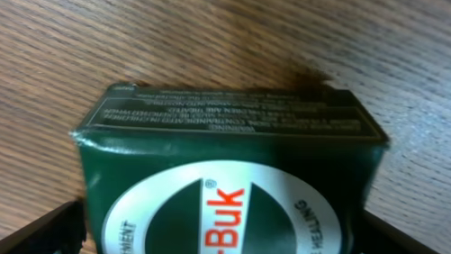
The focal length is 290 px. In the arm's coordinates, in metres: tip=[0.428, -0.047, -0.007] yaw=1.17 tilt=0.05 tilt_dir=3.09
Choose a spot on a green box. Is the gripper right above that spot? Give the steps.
Green box: pixel (228, 172)
Spot straight below the gripper: (209, 204)
Offset right in the picture ≈ 0.005 m
Offset up in the picture ≈ 0.034 m
Picture right, in the arm's axes = (cos(yaw), sin(yaw)) = (cos(1.17), sin(1.17)) = (0.390, 0.921)
Picture up, in the arm's axes = (-sin(yaw), cos(yaw)) = (-0.921, 0.390)
Move = offset right × picture right + offset up × picture up = 0.005 × (0.390, 0.921) + 0.034 × (-0.921, 0.390) = (-0.029, 0.018) m
New position = tip + move = (0.428, -0.047) + (-0.029, 0.018) = (0.399, -0.029) m
Length of the move = √((-0.029)² + 0.018²) = 0.034 m
Lined up (within 0.02 m)? 0.034 ≥ 0.02, so no
